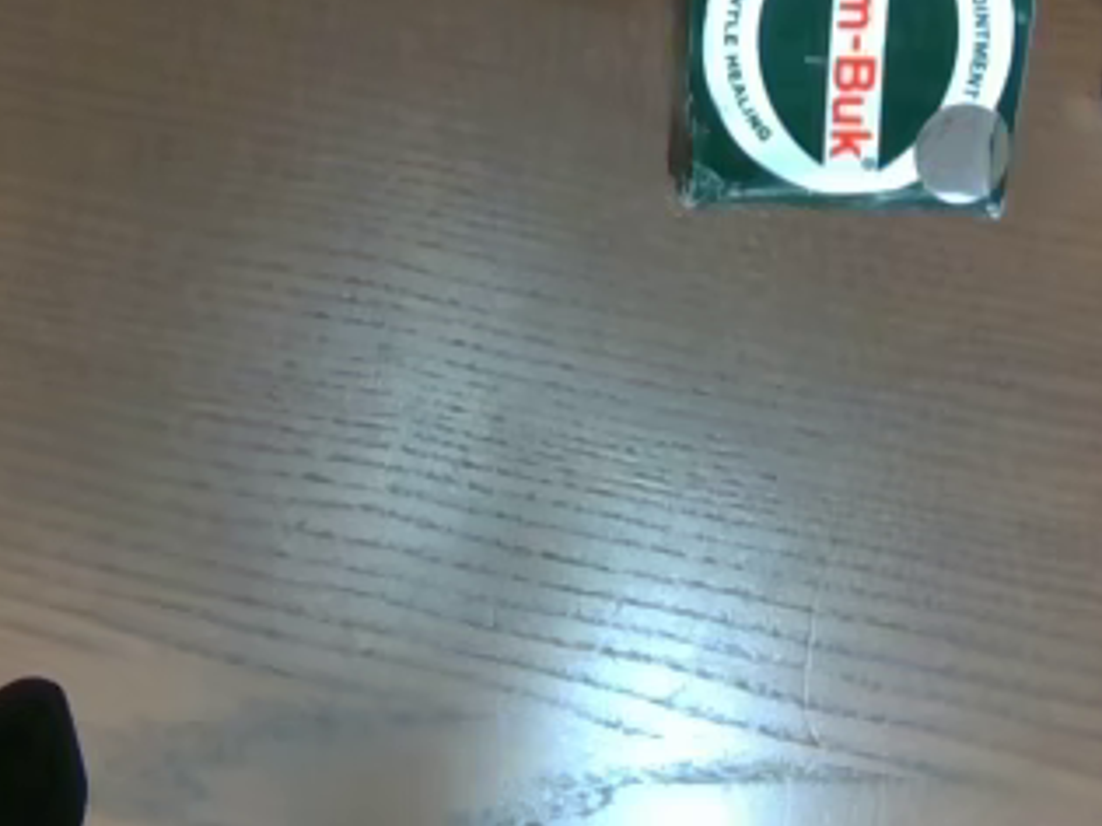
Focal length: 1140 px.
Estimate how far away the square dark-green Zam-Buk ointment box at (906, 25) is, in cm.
20.2
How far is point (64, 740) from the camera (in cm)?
9.7
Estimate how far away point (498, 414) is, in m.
0.249
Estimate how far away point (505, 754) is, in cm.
27.3
